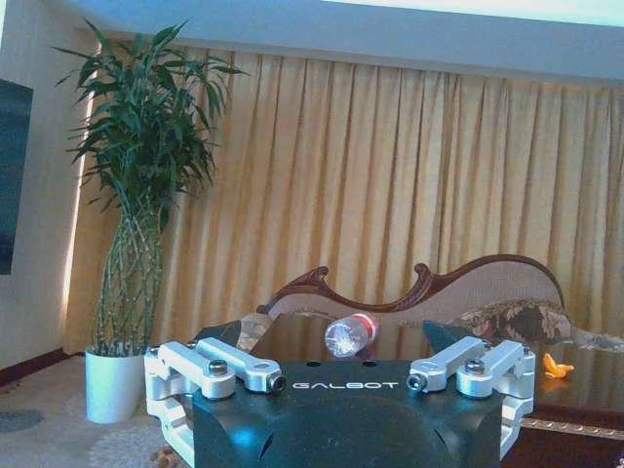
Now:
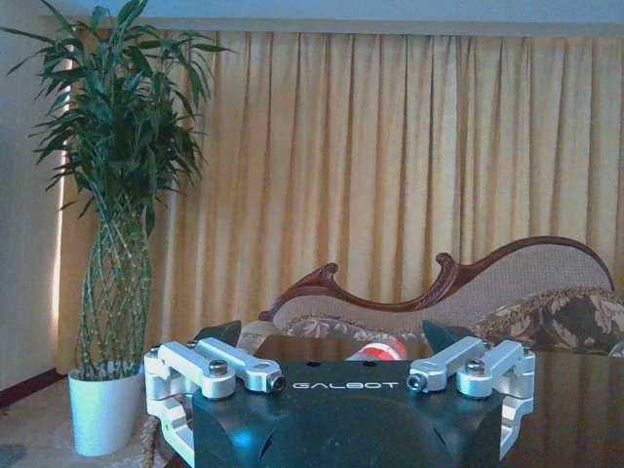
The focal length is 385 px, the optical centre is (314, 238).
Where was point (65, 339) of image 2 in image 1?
[73, 322]
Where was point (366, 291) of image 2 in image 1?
[352, 292]
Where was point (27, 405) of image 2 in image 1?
[38, 379]
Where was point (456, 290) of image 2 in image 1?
[431, 296]
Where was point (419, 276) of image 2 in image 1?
[399, 282]
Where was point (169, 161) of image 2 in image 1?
[183, 166]
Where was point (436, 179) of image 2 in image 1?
[420, 198]
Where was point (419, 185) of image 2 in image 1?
[405, 202]
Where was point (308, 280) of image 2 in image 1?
[301, 280]
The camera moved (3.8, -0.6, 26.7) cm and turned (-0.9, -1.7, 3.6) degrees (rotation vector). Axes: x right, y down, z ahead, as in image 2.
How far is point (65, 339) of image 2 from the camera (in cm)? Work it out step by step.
In image 1: (73, 322)
Lens distortion: small
Without the rotation = (73, 322) rotated by (0.9, 1.7, -3.6) degrees = (95, 329)
Shift in x = 95 - 65 = 30 px
Pixels from centre = 95 - 314 = -219 px
Depth = (focal length * move right - pixels from centre * move ahead) / shift = (385 * 3.8 - (-219) * 26.7) / 30 = (1463 - (-5847.3)) / 30 = 7310.3 / 30 = 243.7 cm
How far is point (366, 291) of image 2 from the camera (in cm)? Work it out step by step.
In image 1: (352, 292)
Lens distortion: small
Without the rotation = (352, 292) rotated by (0.9, 1.7, -3.6) degrees = (367, 283)
Shift in y = 283 - 291 = -8 px, too small to triangulate
Estimated depth: about 239.7 cm
